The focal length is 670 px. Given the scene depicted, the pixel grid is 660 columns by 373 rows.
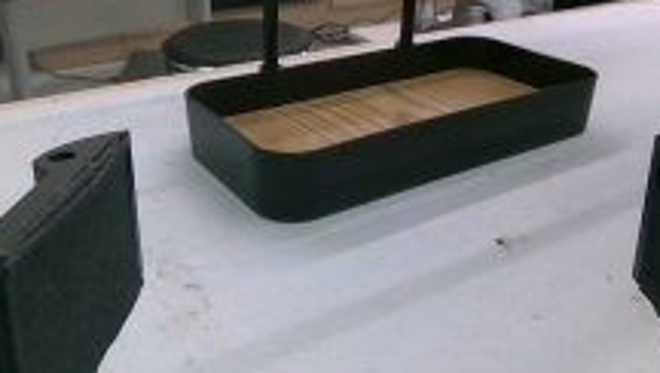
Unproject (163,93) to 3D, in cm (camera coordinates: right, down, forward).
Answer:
(-10.0, -5.6, 39.6)

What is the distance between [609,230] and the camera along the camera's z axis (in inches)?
10.35

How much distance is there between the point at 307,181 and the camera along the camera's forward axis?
0.257 m

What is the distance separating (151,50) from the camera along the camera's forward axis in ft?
6.551

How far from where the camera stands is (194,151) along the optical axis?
312 millimetres

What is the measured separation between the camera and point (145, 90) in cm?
40.0

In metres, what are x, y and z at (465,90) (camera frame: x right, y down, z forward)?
(0.077, -0.055, 0.377)

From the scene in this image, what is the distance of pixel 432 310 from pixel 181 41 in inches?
47.06

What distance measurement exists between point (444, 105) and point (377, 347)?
0.615 ft

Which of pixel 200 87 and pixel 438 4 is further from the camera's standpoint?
pixel 438 4

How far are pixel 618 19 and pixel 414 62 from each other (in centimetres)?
29.2

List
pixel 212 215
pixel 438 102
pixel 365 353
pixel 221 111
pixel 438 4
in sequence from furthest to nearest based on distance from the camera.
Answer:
pixel 438 4
pixel 438 102
pixel 221 111
pixel 212 215
pixel 365 353

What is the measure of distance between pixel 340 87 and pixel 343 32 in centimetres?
259.8

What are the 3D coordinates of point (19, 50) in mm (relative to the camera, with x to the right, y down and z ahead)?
(-795, -349, 1667)

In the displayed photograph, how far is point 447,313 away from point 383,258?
0.036 meters

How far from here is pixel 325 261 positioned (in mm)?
242

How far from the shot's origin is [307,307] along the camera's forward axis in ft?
0.717

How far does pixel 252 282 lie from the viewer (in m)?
0.230

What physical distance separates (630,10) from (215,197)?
50.1 cm

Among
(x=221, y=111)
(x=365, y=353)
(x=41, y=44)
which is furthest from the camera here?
(x=41, y=44)

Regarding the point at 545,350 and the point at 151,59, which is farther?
the point at 151,59

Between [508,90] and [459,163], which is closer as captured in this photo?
[459,163]

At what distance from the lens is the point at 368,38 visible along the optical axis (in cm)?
280.4
